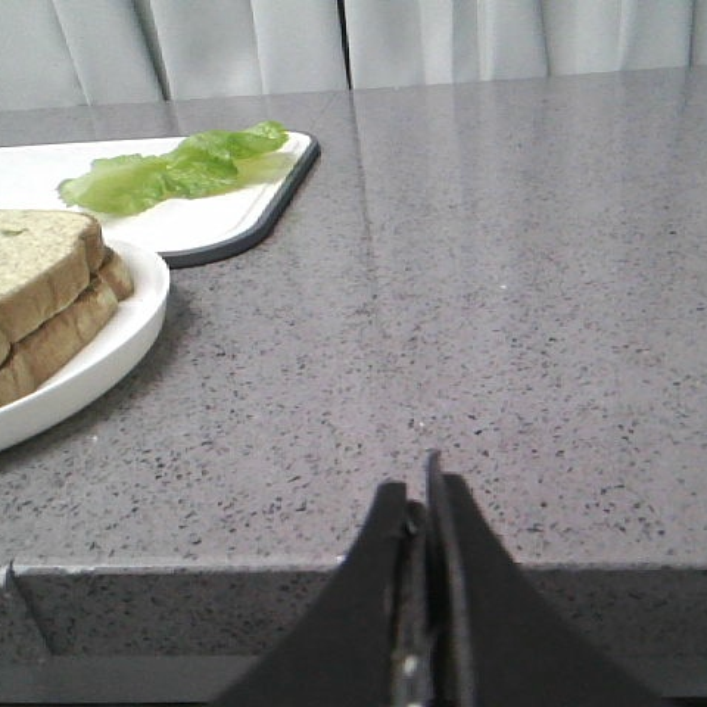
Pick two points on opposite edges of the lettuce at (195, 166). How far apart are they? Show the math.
Actual size ≈ 14.2 cm
Opposite edges: (62, 200), (282, 145)
Apparent size = sqrt((282 - 62)^2 + (200 - 145)^2) = 227 px
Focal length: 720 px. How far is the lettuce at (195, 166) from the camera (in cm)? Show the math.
Depth = focal length * actual size / apparent size = 720 * 14.2 / 227 = 45.0 cm
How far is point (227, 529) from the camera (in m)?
0.21
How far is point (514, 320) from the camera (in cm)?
30.9
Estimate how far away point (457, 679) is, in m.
0.07
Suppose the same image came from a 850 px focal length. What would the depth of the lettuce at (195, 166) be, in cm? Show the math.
Depth = focal length * actual size / apparent size = 850 * 14.2 / 227 = 53.2 cm
